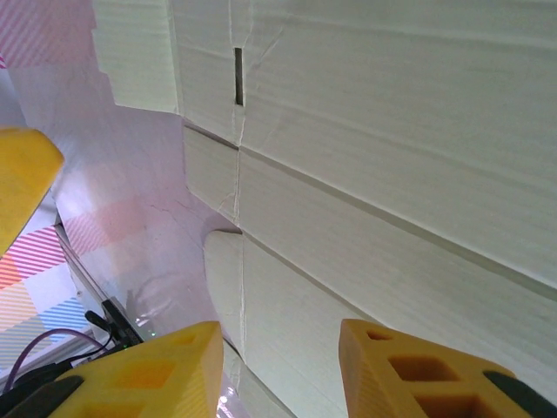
Input: Which is the more distant of the point at (446, 364) and the point at (63, 57)? Return JSON.
Output: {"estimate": "point at (63, 57)"}
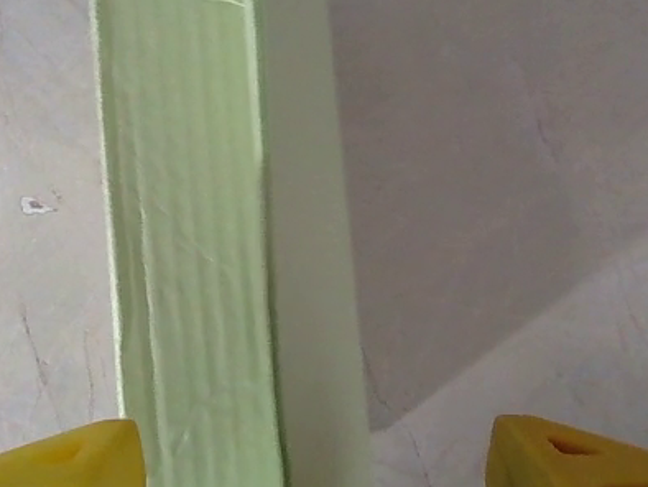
Input: Which is the more distant of the point at (237, 226) and the point at (513, 122)? Return JSON.
Output: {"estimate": "point at (513, 122)"}
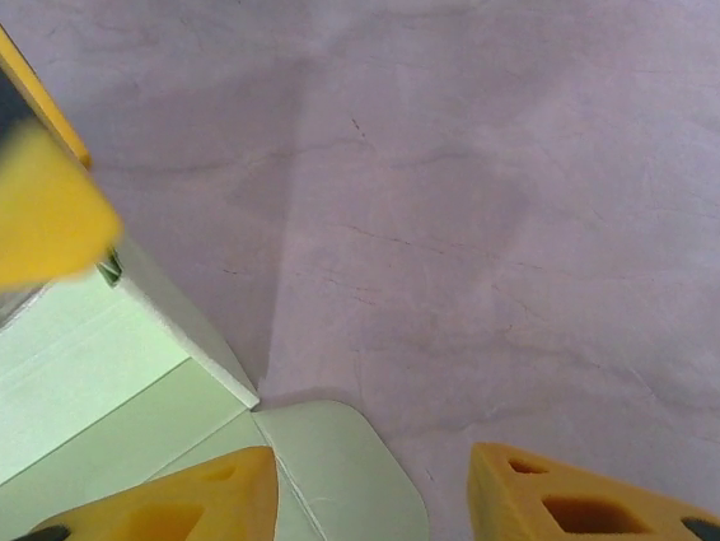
Input: Which is the more distant of the point at (144, 531) and the point at (219, 105)? Return JSON.
Output: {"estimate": "point at (219, 105)"}
